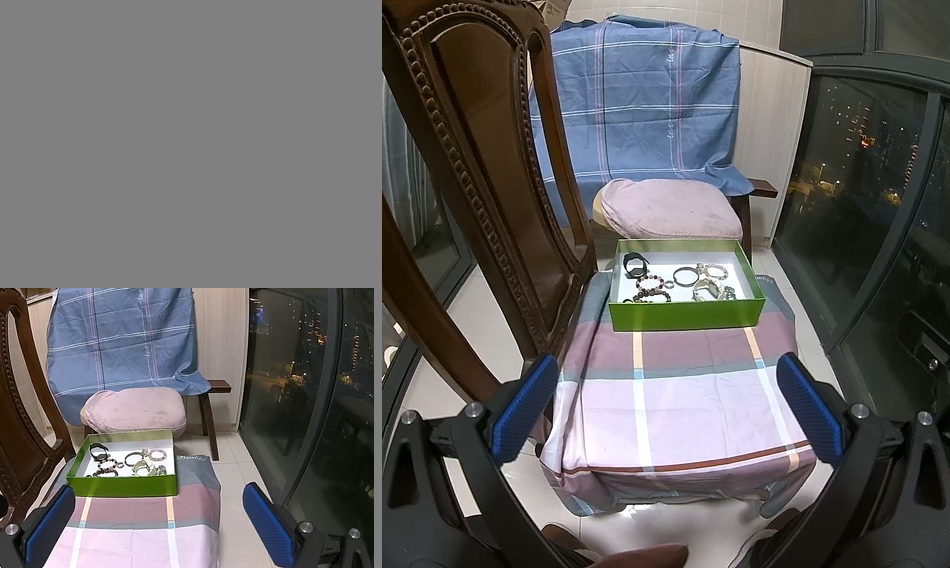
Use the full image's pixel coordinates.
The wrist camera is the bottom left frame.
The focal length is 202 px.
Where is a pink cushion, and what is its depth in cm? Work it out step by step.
Position in the image: (134, 411)
Edge pixels: (82, 408), (185, 412)
Apparent size = √((185 − 82)² + (412 − 408)²) = 103 px
Real size ≈ 40.2 cm
Depth = focal length × real size ÷ apparent size = 202 × 40.2 ÷ 103 = 78.8 cm
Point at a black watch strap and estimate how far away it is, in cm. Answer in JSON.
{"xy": [98, 452], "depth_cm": 63.9}
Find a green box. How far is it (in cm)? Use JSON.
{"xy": [124, 488], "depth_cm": 46.3}
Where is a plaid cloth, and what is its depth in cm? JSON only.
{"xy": [131, 546], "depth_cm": 36.1}
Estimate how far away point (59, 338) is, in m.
1.075
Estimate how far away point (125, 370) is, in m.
1.191
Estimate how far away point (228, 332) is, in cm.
112.4
